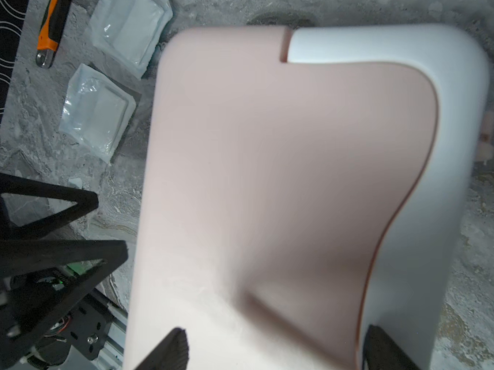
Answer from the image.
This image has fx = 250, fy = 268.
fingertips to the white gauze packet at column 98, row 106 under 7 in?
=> No.
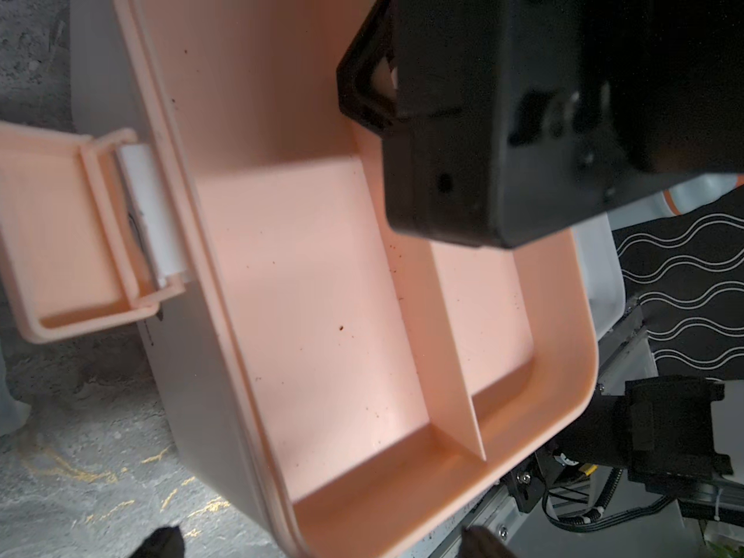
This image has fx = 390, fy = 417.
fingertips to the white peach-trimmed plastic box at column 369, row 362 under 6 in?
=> Yes.
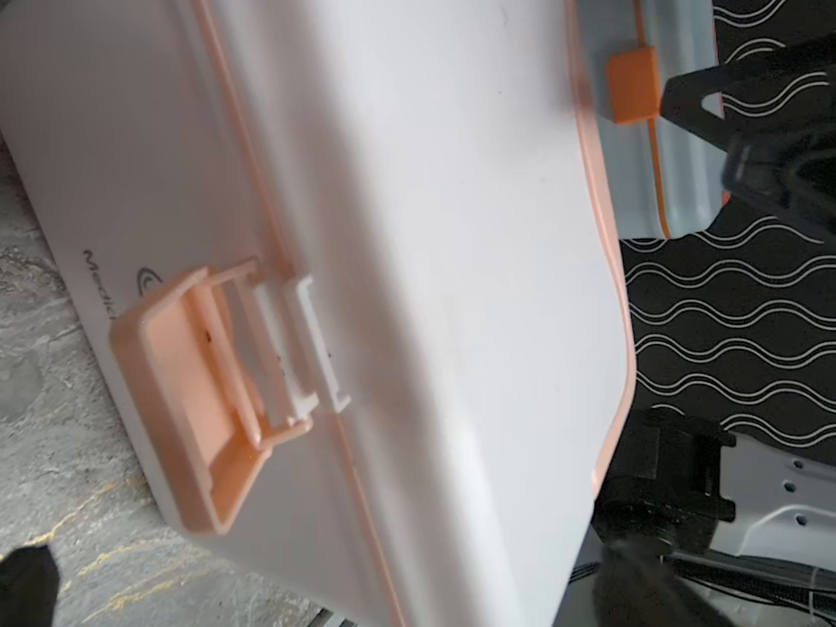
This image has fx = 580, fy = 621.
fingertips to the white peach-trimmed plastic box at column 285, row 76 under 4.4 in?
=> Yes.
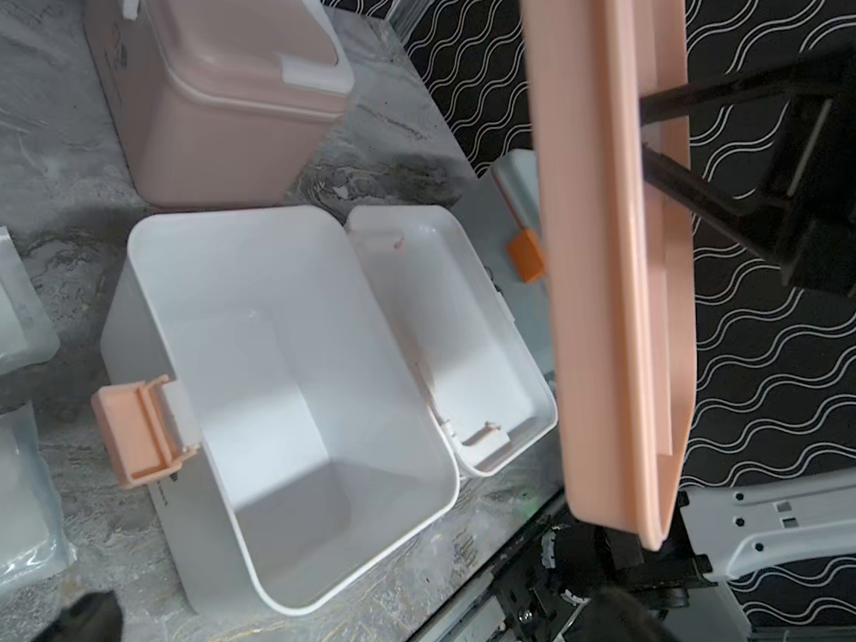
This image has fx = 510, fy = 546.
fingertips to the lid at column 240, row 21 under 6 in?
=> No.
